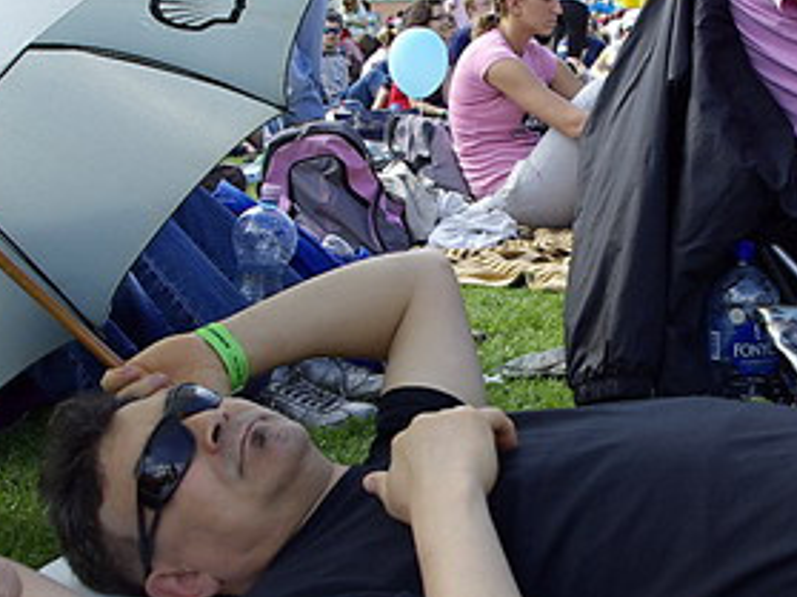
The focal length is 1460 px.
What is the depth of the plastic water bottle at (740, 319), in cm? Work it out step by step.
Opposite edges: (743, 242), (747, 396)
True span ≈ 36.4 cm
Span in pixels = √((747 - 743)² + (396 - 242)²) = 154 px
Distance from the camera = focal length × true span / span in pixels = 1460 × 36.4 / 154 = 345.1 cm
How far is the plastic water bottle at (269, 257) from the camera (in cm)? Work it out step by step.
Opposite edges: (261, 201), (261, 300)
True span ≈ 31.2 cm
Span in pixels = 300 - 201 = 99 px
Distance from the camera = focal length × true span / span in pixels = 1460 × 31.2 / 99 = 460.1 cm
